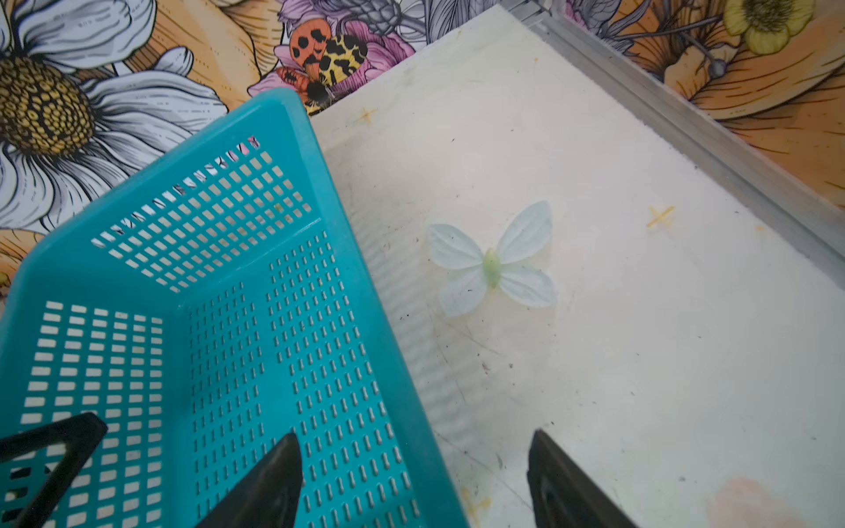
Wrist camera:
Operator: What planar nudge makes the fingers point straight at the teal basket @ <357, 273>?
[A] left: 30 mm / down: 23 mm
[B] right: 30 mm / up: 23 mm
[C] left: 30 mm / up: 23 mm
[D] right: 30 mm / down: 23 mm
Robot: [C] left: 30 mm / up: 23 mm
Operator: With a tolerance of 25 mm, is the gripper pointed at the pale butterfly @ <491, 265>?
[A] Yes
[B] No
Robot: [B] No
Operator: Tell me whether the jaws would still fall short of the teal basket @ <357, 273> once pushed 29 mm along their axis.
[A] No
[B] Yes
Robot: [B] Yes
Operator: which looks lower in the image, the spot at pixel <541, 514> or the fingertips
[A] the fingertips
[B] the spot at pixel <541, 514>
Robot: [B] the spot at pixel <541, 514>
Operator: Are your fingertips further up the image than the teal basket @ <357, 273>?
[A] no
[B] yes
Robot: [A] no
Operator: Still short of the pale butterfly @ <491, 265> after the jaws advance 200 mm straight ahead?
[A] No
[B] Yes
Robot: [A] No
